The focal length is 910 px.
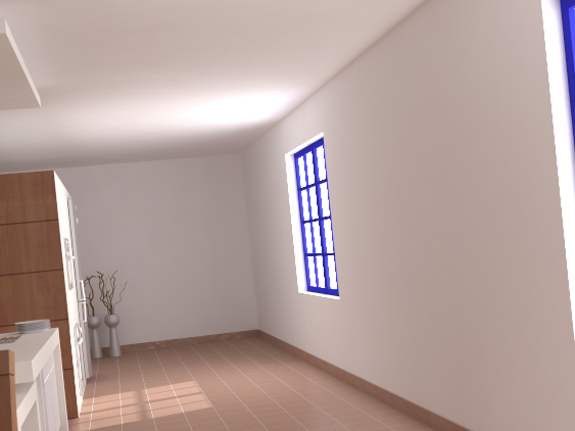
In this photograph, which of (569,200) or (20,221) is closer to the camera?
(569,200)

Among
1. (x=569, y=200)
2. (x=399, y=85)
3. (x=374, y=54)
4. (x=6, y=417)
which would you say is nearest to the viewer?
(x=6, y=417)

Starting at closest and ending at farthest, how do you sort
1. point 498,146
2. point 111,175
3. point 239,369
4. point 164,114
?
1. point 498,146
2. point 164,114
3. point 239,369
4. point 111,175

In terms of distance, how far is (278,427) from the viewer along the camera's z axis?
6.07 meters

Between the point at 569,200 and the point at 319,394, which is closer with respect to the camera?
the point at 569,200

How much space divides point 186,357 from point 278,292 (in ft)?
4.38

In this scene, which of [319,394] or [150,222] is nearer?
[319,394]

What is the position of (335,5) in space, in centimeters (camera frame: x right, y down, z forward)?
(26, -114, 499)

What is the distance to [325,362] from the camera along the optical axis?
27.5ft

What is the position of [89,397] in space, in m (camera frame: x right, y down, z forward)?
(-1.81, 1.67, 8.23)

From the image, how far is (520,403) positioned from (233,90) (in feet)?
12.7

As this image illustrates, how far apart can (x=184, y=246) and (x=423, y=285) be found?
22.8 ft

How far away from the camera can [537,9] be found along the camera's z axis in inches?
152

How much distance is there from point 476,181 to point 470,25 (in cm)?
78

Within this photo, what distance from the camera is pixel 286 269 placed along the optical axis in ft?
32.5

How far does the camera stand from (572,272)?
3.79 metres

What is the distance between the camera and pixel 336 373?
798 cm

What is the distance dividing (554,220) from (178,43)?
265 centimetres

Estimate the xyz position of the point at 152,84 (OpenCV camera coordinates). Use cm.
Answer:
(-100, -97, 673)

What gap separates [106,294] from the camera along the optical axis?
11.6m

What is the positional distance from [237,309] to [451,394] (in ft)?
23.6

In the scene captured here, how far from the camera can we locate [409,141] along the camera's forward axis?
5592 millimetres

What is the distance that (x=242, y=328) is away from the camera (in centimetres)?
1224
